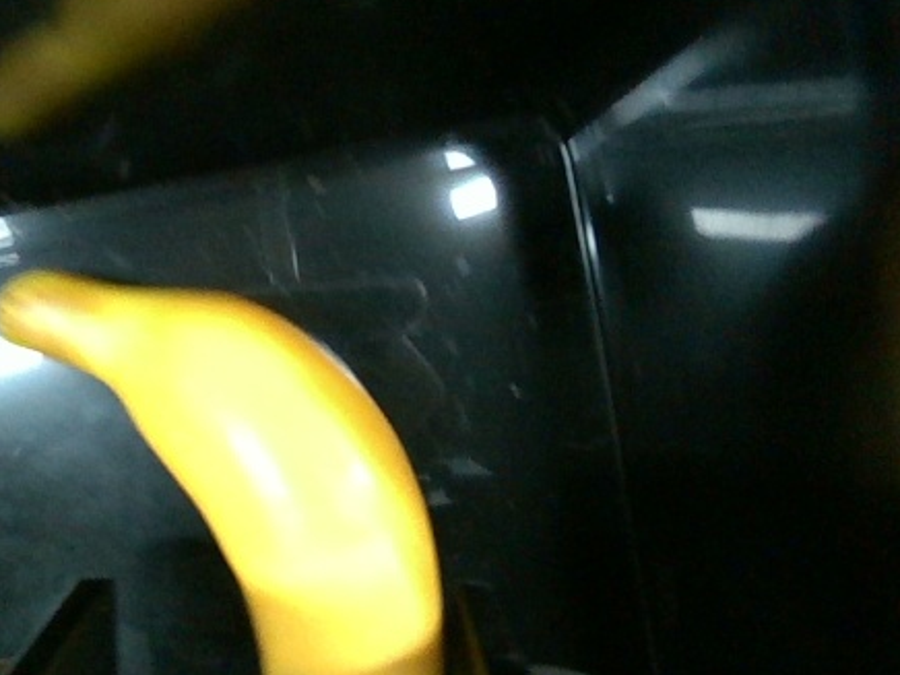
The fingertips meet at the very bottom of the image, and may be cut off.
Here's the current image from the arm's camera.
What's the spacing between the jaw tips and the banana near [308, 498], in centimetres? 4.8 cm
